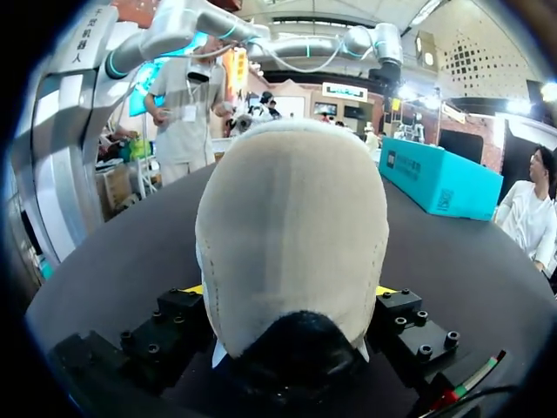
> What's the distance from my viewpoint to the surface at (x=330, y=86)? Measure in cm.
503.2cm
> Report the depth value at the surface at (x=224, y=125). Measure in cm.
404.8cm
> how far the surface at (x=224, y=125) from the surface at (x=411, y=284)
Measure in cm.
486.6cm
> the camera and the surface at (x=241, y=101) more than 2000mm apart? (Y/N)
Y
